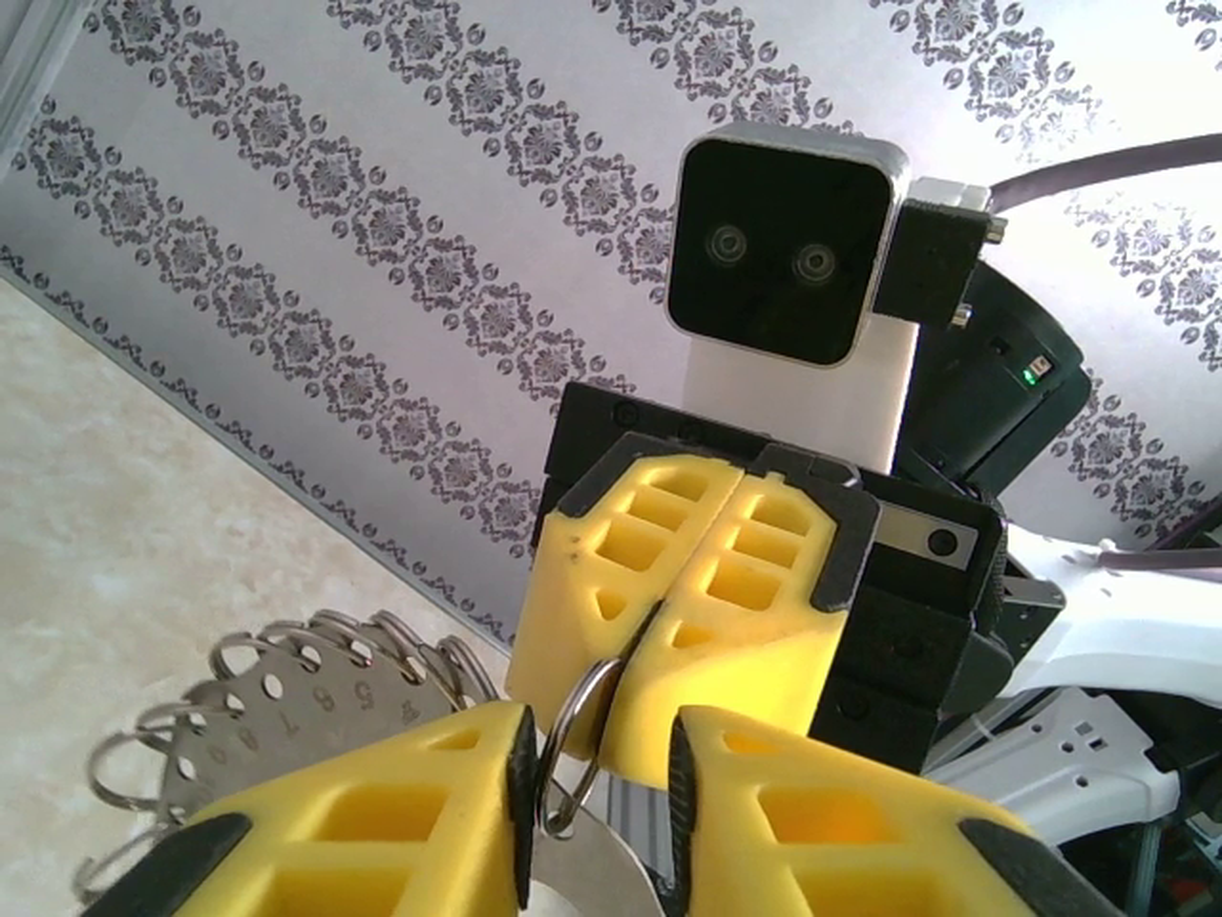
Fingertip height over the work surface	0.308 m
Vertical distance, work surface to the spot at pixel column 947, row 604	0.340 m
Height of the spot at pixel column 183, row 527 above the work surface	0.000 m
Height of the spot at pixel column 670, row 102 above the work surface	0.427 m
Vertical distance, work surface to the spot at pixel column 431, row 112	0.299 m
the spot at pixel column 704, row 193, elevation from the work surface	0.367 m
